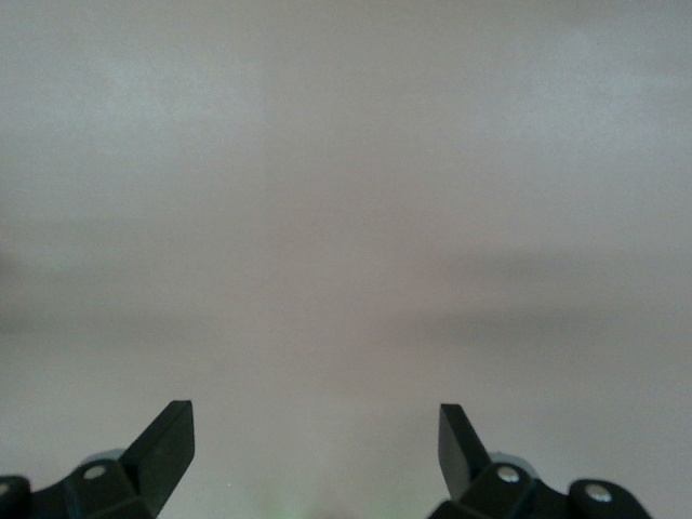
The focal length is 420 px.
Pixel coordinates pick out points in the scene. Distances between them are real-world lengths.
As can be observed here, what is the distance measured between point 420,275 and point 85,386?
47.6 centimetres

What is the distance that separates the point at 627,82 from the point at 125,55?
583 millimetres

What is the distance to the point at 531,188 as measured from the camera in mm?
514

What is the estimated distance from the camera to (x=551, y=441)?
59.5cm

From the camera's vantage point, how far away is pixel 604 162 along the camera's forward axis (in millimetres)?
508

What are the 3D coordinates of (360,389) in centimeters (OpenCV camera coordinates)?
(1.6, 17.6, 57.2)

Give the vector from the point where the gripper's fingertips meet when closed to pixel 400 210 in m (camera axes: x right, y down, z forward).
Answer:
(0.075, -0.123, 0.354)

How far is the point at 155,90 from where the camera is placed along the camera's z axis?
482mm

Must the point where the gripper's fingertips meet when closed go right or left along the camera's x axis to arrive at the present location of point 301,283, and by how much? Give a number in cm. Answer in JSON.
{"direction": "left", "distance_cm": 5.0}

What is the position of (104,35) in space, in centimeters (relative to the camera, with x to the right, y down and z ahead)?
(-27.6, -25.6, 46.8)

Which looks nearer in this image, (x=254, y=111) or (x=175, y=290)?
(x=254, y=111)

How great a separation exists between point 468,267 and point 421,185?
0.402 ft

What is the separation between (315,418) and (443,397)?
7.12 inches

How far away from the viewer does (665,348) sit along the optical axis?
56.5cm

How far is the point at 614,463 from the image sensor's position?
0.604 metres

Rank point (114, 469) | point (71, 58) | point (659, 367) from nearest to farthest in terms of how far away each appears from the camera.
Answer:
point (114, 469)
point (71, 58)
point (659, 367)

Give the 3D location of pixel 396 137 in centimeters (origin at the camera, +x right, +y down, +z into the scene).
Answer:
(5.7, -14.7, 49.8)

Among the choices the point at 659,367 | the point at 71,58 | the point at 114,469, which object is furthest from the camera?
the point at 659,367

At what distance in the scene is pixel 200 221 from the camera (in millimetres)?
517

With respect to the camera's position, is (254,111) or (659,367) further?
(659,367)

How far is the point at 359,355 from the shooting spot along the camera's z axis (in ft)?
1.838

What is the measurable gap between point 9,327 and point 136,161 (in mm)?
285

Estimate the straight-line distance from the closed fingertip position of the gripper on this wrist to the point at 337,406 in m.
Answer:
0.436

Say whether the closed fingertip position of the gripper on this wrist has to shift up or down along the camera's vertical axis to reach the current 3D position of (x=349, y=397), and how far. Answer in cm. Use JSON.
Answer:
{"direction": "down", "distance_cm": 12.7}

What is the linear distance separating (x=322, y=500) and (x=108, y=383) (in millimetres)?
346

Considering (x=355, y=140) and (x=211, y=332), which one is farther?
(x=211, y=332)

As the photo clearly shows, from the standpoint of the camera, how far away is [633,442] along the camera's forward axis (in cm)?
59.7
